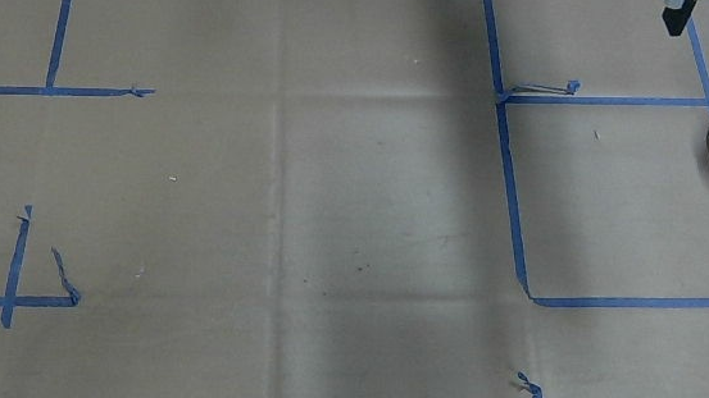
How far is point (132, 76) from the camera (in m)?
0.980
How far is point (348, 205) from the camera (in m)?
0.908
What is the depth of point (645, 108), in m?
0.988
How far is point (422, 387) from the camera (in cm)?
82.4
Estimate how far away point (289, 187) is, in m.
0.915
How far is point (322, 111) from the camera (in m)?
0.958
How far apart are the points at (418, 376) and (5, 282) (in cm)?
40.2
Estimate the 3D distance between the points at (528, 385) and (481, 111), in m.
0.306
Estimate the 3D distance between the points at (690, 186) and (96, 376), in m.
0.627
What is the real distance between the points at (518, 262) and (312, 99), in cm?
28.0
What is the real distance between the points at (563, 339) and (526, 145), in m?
0.215
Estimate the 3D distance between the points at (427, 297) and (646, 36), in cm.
42.7
